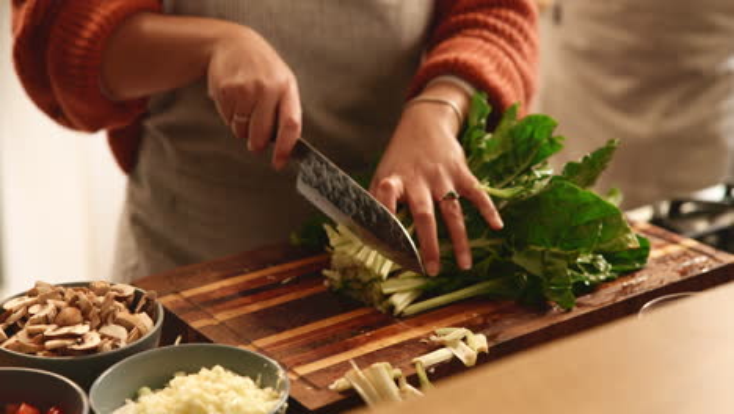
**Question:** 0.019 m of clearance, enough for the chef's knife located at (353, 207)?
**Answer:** no

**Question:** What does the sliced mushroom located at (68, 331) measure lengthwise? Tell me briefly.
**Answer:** My estimate is 0.04 m.

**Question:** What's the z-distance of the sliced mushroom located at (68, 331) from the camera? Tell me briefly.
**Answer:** 1.14 m from the camera.

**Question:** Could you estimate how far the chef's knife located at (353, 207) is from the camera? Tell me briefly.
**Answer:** Maybe 1.28 m.

